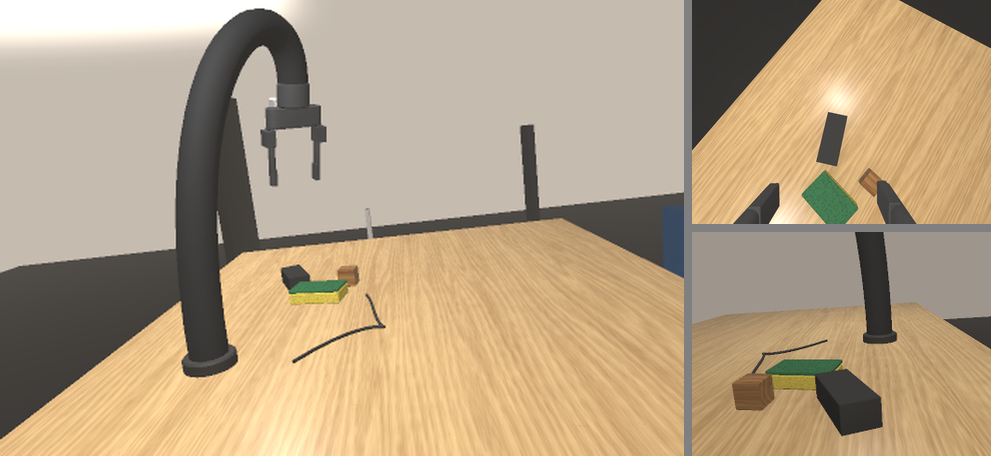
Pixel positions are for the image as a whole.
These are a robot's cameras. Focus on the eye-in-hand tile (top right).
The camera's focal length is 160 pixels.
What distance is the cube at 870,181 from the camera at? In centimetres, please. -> Approximately 35.9 cm.
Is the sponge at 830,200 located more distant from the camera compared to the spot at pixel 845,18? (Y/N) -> N
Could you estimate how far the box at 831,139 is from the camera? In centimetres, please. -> Estimated at 38.4 cm.
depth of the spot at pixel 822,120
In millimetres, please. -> Approximately 433 mm.
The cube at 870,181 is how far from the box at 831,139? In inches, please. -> About 5.2 in apart.
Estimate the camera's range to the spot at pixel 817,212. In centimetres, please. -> Somewhere near 35.5 cm.
